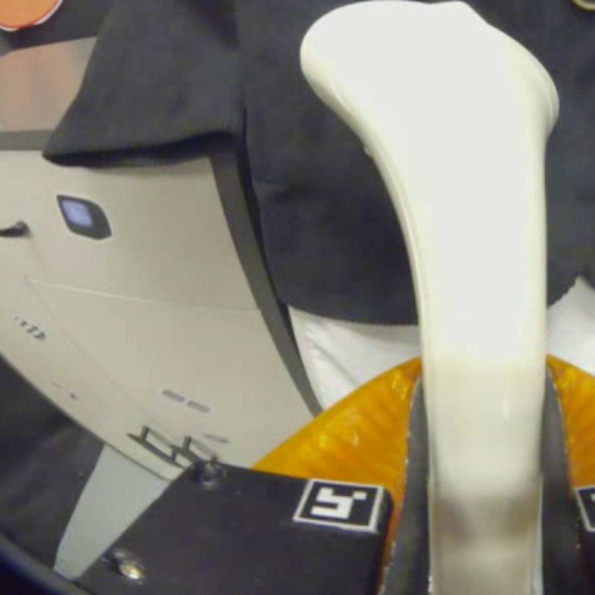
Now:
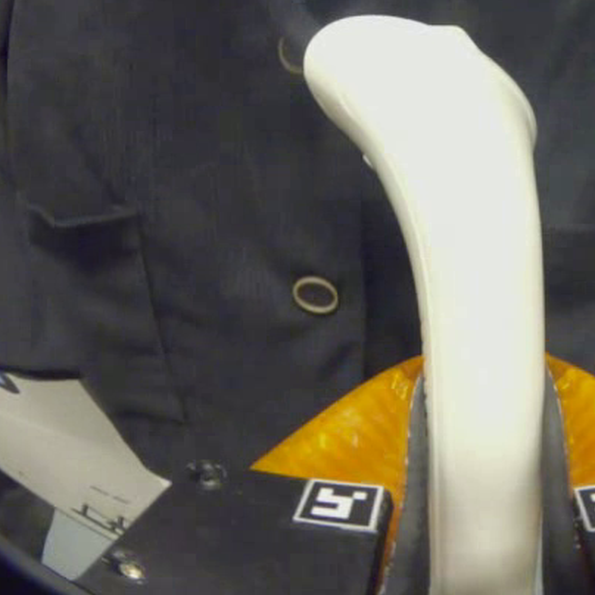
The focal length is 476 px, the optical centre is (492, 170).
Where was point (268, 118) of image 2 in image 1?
out of view
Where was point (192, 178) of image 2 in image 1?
out of view
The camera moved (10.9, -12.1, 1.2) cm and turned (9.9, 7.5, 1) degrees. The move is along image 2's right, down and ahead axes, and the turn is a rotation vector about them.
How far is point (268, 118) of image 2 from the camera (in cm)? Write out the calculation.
In image 1: out of view, so can't triangulate
Depth by eye ≈ 18.7 cm
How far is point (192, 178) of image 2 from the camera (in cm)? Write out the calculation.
In image 1: out of view, so can't triangulate
Depth by eye ≈ 18.1 cm
